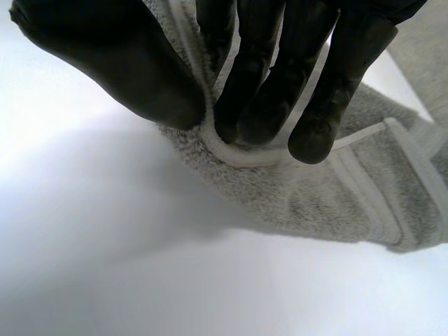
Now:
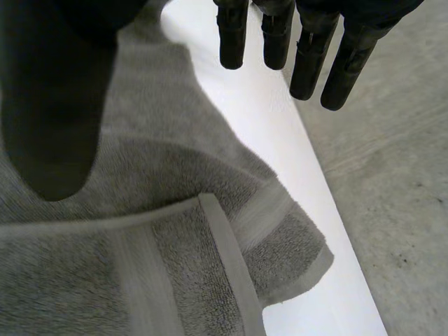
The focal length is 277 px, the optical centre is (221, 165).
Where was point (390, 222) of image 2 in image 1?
out of view
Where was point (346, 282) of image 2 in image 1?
out of view
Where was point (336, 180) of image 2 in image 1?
[446, 118]
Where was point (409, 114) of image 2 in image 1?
out of view
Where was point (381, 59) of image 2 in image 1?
out of view
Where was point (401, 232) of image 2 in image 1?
out of view
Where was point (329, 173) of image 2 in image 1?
[436, 112]
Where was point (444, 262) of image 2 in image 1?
out of view
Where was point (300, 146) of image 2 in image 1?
[401, 87]
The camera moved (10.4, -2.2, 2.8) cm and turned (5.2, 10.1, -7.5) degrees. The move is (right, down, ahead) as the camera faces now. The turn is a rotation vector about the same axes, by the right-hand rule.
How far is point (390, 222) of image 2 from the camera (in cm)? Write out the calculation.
Same point in image 1: out of view, so can't triangulate
Depth by eye ≈ 50.3 cm
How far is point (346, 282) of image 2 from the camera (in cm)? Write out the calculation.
Same point in image 1: out of view, so can't triangulate
Depth by eye ≈ 45.6 cm
